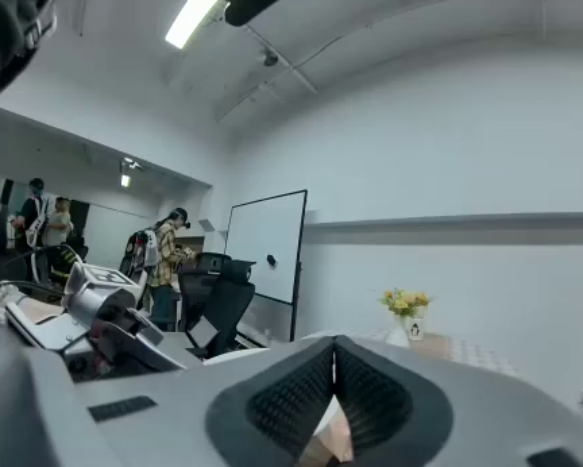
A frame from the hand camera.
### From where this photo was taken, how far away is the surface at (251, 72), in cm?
Around 232.5 centimeters

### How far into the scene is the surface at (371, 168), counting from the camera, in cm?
Around 125.9 centimeters

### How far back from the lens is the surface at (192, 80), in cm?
Around 264.2 centimeters

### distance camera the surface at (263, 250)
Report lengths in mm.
Around 1864 millimeters

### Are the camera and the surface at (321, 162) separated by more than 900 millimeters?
Yes

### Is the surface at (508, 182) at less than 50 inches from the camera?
Yes

